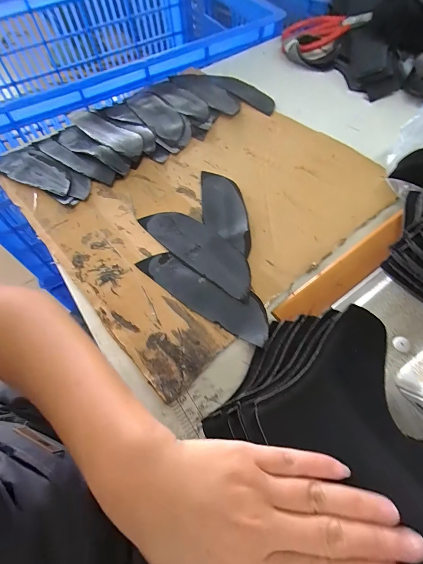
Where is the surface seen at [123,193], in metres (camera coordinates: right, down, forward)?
(-0.107, -0.107, 0.370)

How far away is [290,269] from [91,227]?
225 millimetres

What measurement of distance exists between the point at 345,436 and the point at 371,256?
0.546 feet

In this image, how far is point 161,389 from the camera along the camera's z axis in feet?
0.835

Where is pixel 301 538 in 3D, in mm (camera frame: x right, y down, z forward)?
(48, 137, 163)

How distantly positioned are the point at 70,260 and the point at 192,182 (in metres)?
0.168

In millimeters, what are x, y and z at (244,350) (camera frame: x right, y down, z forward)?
(30, 61, 270)

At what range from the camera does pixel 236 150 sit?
0.394 meters

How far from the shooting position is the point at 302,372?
8.62 inches

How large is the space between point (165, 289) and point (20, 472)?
22.3 centimetres

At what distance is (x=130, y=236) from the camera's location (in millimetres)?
339

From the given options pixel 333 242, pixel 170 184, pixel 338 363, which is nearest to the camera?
pixel 338 363

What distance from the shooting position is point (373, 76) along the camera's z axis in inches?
17.66

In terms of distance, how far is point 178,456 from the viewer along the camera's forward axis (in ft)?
0.599

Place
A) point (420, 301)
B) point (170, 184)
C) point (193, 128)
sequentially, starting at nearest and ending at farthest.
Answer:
point (420, 301) → point (170, 184) → point (193, 128)

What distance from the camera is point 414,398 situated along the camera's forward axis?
21.5 centimetres

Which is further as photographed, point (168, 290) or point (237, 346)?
point (168, 290)

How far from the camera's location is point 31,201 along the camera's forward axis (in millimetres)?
371

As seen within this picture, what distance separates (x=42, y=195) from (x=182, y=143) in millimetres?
190

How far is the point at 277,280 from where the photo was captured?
11.92 inches

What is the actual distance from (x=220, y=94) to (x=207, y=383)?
17.28 inches

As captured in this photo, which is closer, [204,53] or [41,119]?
[41,119]

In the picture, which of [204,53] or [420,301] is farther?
[204,53]
